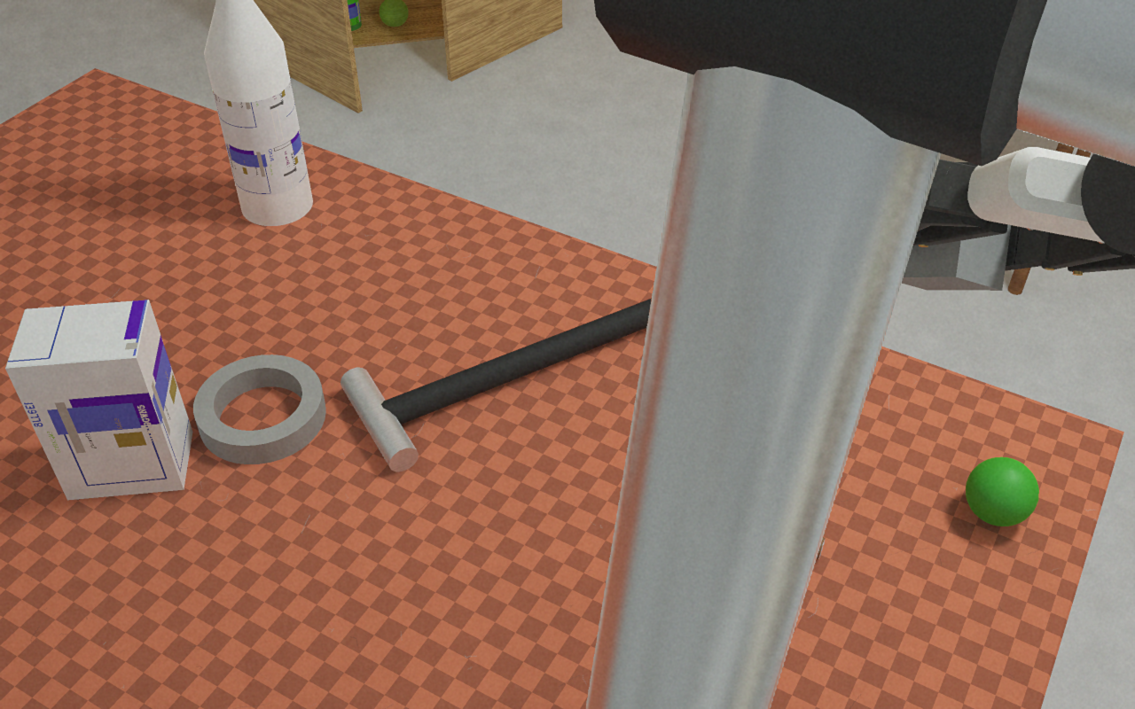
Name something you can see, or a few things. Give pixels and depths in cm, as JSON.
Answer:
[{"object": "hammer", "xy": [474, 381], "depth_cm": 102.2}, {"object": "ball", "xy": [1002, 491], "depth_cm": 89.8}]

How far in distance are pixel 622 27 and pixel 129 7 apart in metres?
3.185

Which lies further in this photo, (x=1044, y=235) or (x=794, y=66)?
(x=1044, y=235)

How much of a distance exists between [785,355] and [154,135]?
1.186 meters

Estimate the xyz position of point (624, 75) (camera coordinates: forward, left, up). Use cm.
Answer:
(286.4, -14.2, 69.3)

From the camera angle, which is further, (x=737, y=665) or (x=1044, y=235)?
(x=1044, y=235)

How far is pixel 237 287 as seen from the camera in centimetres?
114.7

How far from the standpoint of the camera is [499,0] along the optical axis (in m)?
2.818

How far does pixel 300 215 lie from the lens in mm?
1227

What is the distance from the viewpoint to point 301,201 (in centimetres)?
121.9

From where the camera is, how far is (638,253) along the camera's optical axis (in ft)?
7.733

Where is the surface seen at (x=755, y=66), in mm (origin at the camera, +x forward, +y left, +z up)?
(280, -46, 70)

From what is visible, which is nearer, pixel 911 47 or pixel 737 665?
pixel 911 47

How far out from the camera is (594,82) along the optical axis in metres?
2.840

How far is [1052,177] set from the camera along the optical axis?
0.452m

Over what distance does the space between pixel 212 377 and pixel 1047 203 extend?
764 mm

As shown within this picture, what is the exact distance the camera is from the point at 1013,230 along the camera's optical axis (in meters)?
0.593

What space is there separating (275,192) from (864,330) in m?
0.962
